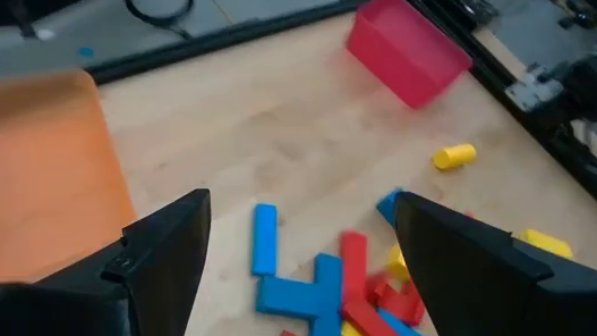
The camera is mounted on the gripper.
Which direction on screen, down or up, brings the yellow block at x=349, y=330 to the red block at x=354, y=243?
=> up
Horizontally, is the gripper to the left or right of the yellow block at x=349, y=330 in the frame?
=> left
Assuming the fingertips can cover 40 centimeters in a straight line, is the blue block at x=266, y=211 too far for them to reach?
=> no
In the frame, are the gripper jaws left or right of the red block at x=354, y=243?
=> left
